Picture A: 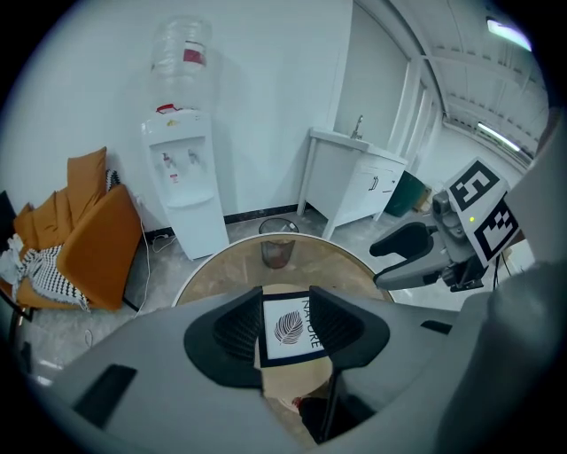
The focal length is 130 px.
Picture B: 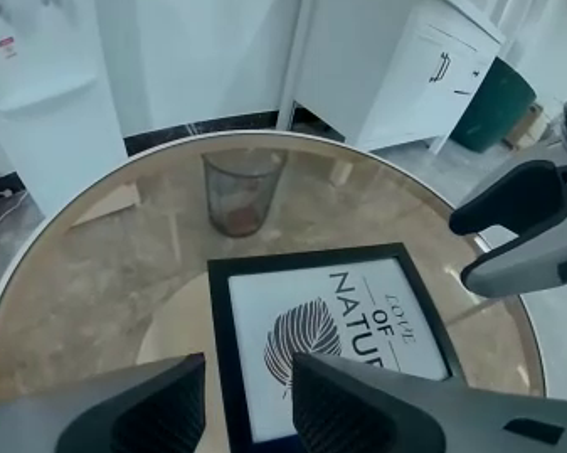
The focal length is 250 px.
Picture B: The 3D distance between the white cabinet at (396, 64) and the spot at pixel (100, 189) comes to 33.9 inches.
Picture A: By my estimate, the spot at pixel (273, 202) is 47.6 inches from the camera.
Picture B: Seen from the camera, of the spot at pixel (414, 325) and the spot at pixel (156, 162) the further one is the spot at pixel (156, 162).
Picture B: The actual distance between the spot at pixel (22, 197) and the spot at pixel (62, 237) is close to 35.4 inches.
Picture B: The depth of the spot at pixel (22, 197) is 26.2 inches.
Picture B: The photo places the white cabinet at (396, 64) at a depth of 27.6 inches.
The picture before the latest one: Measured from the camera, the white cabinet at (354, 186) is 32.9 inches away.
